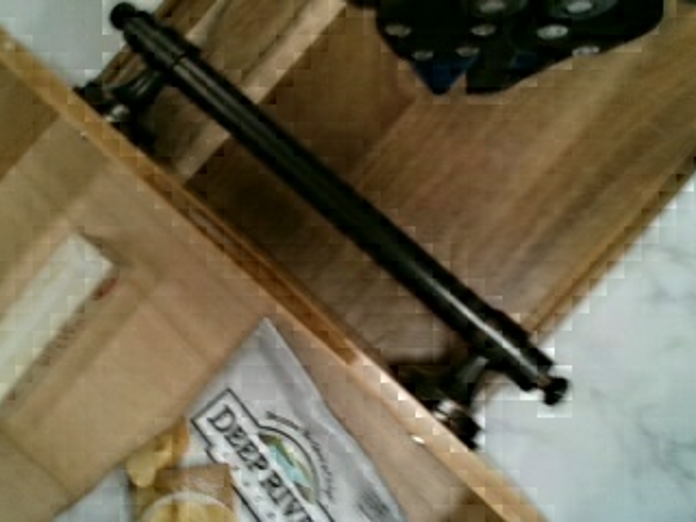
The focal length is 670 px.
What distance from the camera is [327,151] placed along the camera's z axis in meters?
0.40

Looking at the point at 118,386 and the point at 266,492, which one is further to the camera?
the point at 118,386

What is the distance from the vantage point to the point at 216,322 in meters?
0.40

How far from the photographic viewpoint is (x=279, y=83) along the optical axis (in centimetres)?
41.0

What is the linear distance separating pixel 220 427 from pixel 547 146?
24.4 cm

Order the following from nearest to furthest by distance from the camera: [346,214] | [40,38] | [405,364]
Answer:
[346,214], [405,364], [40,38]

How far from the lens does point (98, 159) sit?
1.334 feet

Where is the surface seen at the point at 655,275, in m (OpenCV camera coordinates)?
(0.180, 0.008, 0.400)

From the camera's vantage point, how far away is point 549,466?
0.40 metres

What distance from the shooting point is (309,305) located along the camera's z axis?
31.3 cm

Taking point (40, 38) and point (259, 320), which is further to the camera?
point (40, 38)

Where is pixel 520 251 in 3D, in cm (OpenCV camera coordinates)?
(10.0, -0.6, 39.1)

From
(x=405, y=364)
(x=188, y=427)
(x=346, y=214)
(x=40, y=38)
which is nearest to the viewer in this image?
(x=346, y=214)

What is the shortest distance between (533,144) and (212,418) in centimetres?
24.0

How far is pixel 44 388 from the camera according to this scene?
400 mm

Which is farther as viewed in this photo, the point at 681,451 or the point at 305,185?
the point at 681,451

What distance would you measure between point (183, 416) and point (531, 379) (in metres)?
0.18

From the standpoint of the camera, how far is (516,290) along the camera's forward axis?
1.277 feet

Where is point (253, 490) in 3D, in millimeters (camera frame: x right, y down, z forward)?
(-49, 119, 349)

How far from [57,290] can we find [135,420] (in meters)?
0.09

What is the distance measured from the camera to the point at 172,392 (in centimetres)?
39.4

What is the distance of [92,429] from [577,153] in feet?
1.07

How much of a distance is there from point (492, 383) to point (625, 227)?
124 millimetres
